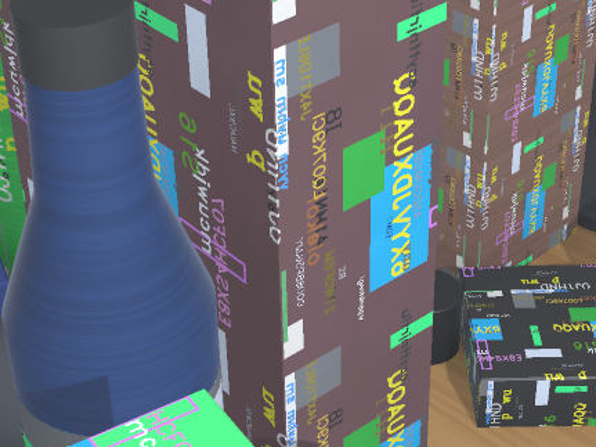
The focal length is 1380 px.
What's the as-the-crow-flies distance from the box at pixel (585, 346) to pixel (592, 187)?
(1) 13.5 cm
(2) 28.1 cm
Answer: (1)
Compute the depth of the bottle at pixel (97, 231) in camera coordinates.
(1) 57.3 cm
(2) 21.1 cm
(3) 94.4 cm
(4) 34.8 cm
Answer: (4)
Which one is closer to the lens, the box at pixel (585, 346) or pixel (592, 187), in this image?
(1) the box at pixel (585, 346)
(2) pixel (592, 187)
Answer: (1)
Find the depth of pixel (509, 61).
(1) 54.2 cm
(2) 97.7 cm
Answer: (1)
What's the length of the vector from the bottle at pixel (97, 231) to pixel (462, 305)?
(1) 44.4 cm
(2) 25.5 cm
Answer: (2)
